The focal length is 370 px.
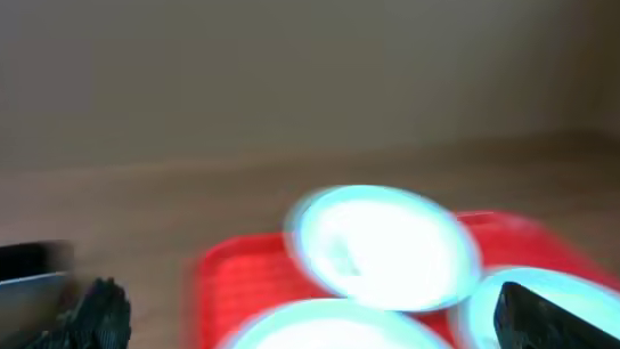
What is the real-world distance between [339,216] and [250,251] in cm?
11.4

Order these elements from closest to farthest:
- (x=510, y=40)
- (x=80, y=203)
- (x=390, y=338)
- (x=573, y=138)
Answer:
1. (x=390, y=338)
2. (x=80, y=203)
3. (x=510, y=40)
4. (x=573, y=138)

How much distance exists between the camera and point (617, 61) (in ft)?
2.797

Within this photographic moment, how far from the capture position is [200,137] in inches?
23.29

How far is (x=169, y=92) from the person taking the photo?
0.543 meters

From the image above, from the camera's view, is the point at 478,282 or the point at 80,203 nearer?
the point at 478,282

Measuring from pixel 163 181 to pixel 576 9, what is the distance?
87.5 centimetres

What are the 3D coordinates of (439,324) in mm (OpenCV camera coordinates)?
(115, 133, 327)

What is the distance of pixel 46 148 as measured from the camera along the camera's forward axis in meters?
0.515

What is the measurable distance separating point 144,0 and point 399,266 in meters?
0.457

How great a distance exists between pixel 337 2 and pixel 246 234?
38.4 centimetres

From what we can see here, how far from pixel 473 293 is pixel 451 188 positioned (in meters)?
0.239

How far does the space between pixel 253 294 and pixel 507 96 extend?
0.726 meters

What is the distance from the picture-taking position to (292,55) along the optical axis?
0.586 meters

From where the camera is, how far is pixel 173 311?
1.054 feet

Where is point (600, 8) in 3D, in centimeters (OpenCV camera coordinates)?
(62.5, -35.7, 78.2)

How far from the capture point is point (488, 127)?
82.5 centimetres

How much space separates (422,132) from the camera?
76.0cm

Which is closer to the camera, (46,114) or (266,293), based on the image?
(266,293)

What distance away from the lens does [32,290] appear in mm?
328

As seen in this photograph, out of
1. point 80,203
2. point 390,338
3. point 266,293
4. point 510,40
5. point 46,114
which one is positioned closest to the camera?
point 390,338

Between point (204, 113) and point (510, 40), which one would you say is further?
point (510, 40)

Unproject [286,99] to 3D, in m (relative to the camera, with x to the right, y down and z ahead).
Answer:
(-0.039, -0.124, 0.617)
